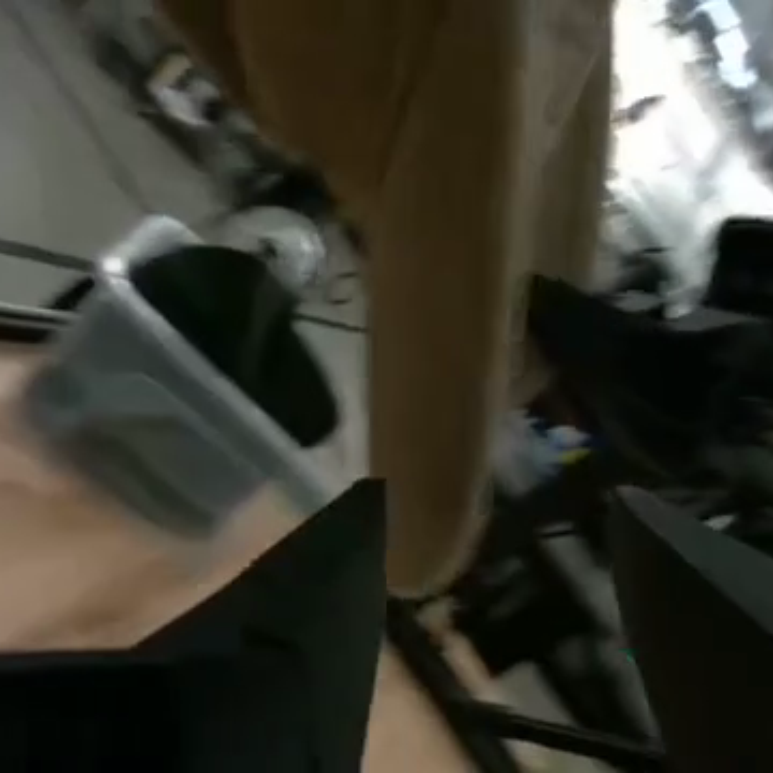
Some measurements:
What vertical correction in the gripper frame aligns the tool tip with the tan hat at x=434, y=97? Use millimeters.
Up 61 millimeters.
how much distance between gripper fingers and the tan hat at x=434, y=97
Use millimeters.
65 millimeters.
